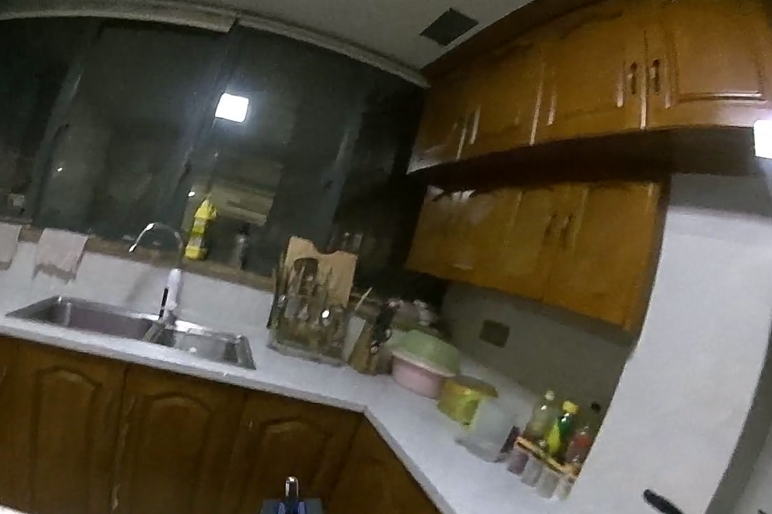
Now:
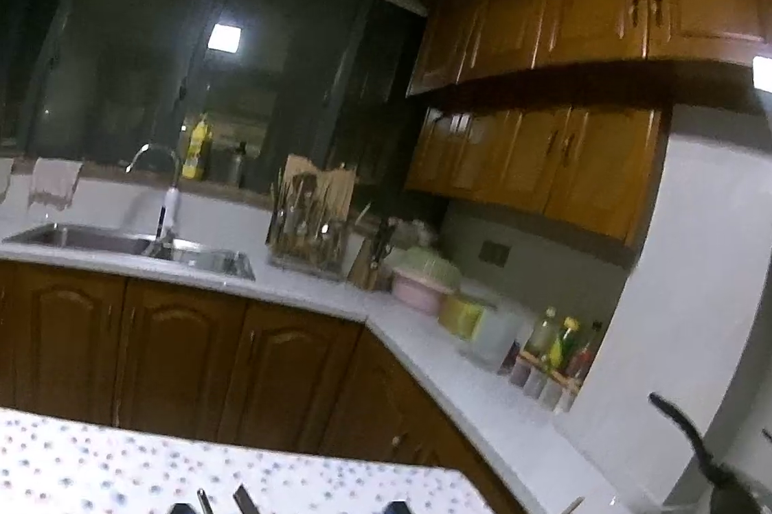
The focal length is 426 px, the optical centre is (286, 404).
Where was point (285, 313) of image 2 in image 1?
[284, 403]
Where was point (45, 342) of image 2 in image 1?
[46, 421]
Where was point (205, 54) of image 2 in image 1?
[212, 125]
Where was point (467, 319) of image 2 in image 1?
[466, 406]
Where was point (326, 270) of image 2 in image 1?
[327, 354]
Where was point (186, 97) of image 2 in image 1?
[192, 171]
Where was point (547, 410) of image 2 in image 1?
[543, 497]
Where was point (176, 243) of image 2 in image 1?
[179, 324]
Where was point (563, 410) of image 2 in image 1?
[560, 498]
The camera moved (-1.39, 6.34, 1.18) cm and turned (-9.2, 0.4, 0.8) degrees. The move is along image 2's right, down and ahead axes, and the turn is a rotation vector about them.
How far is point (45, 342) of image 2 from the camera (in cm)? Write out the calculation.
Match in image 1: (46, 421)
Lens distortion: too large to triangulate
Estimated depth ~ 110.1 cm
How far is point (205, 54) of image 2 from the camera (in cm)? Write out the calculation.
Match in image 1: (212, 125)
Lens distortion: too large to triangulate
Estimated depth ~ 129.6 cm
